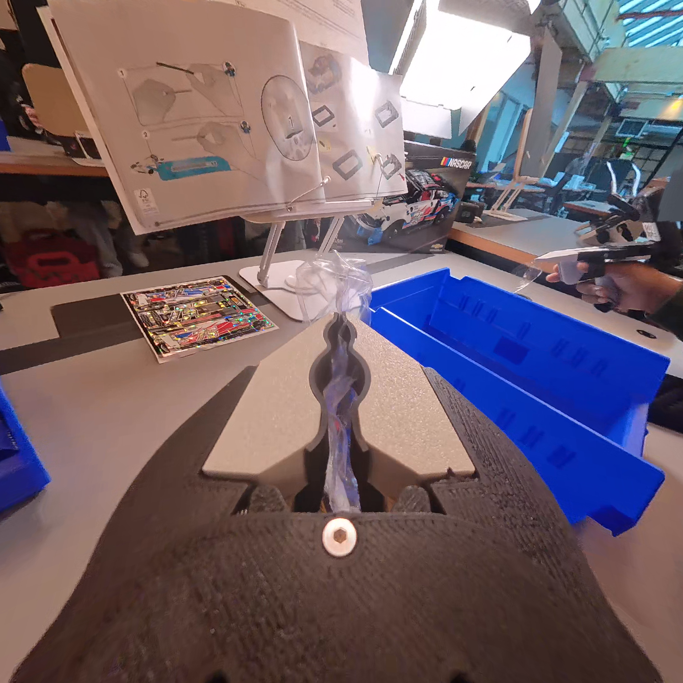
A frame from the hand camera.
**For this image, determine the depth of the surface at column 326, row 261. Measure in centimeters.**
17.0 centimeters

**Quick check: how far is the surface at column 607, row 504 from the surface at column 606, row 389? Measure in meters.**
0.197 meters

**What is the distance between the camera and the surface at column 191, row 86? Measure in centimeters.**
28.8 centimeters

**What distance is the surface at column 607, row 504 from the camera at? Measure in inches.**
8.5 inches

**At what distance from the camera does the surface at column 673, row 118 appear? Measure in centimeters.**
452.3 centimeters

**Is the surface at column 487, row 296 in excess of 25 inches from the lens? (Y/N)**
N

